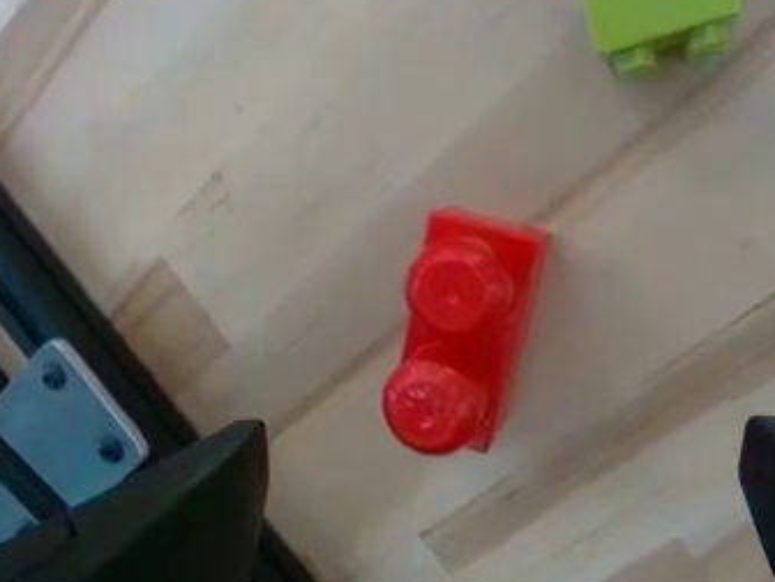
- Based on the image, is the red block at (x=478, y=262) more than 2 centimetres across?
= Yep.
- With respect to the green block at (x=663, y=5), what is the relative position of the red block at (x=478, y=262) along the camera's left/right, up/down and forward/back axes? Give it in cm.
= left by 3.9, down by 5.4, forward by 1.9
